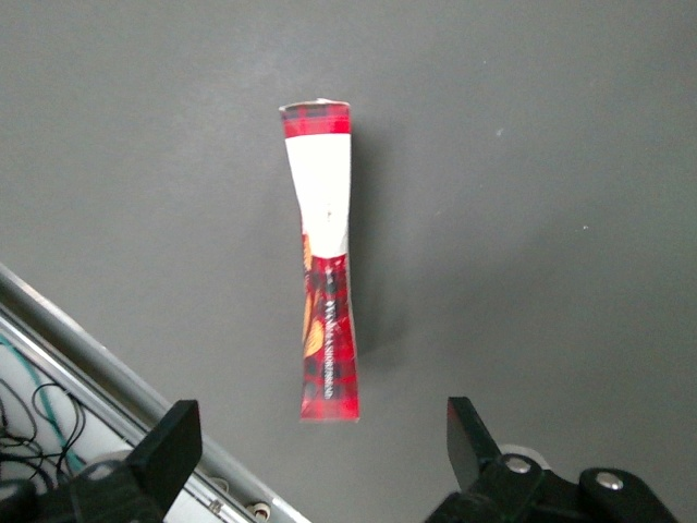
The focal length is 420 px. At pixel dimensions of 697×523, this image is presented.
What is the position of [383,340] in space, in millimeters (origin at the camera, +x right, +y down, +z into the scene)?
(30, 68, 395)

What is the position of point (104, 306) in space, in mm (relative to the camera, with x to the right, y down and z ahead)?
(-224, 36, 380)

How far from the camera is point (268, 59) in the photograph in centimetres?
33.8

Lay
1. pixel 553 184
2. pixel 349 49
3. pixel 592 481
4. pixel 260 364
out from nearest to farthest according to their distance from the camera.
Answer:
pixel 592 481, pixel 349 49, pixel 553 184, pixel 260 364

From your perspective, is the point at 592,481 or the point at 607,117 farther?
the point at 607,117

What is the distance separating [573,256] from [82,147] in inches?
17.14

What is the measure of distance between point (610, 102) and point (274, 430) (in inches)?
16.55

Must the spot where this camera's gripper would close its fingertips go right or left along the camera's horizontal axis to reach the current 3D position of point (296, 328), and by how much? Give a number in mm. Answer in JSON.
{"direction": "left", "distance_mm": 38}

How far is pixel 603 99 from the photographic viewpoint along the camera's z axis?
349 millimetres

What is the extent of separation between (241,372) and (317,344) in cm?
14.4

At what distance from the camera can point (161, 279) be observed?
0.38m

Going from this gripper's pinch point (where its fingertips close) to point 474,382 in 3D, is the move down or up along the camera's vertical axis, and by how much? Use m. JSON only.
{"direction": "down", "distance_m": 0.059}

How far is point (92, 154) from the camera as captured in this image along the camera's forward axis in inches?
13.83

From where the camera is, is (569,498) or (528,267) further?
(528,267)

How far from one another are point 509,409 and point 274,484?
0.25m

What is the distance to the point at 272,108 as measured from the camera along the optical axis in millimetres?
346

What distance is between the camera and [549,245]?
377 mm

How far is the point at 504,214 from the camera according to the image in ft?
1.21

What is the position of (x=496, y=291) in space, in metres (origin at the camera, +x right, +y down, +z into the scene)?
(0.132, 0.022, 0.386)

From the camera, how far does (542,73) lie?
1.126 ft

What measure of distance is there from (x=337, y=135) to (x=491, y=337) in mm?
248

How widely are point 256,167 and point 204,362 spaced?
0.612 feet

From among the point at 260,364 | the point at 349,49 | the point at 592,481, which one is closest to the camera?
the point at 592,481

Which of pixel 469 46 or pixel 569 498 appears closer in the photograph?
pixel 569 498

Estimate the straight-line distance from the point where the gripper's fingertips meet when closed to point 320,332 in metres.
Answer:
0.12

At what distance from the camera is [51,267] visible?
0.37 metres

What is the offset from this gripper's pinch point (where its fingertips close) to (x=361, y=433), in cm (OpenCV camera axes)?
(2.1, 11.1, 25.3)
